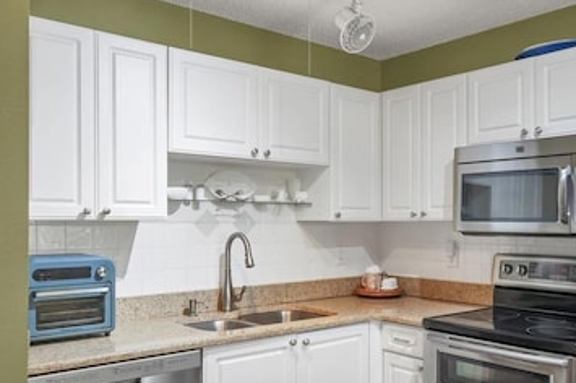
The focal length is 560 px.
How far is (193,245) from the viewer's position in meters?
3.09

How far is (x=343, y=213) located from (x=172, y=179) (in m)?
0.98

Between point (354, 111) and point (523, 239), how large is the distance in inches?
48.9

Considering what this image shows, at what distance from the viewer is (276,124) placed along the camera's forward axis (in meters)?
3.06

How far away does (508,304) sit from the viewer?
2.89 meters

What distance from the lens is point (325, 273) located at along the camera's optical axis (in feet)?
11.8

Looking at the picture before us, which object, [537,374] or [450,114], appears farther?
[450,114]

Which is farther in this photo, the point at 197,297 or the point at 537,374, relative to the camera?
the point at 197,297

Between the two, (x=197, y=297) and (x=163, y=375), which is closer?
(x=163, y=375)

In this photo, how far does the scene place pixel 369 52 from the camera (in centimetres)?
372

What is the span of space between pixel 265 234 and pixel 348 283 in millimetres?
708

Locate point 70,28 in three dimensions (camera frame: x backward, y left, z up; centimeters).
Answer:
(-245, 86, 65)

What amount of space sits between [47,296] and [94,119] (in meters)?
0.74

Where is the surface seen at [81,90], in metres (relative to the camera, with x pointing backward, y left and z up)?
(-2.47, 0.83, 0.41)

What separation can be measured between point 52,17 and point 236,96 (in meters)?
0.85

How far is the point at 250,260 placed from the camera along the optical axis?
305 centimetres

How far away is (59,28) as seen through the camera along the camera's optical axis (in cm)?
242

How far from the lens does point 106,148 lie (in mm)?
2511

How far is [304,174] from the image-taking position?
11.3 ft

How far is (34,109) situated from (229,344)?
1.22 metres

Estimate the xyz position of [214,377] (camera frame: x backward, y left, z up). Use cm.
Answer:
(-241, 30, -79)

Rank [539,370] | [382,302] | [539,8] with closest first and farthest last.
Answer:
1. [539,370]
2. [539,8]
3. [382,302]

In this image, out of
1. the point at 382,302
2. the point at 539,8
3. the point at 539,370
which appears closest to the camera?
the point at 539,370
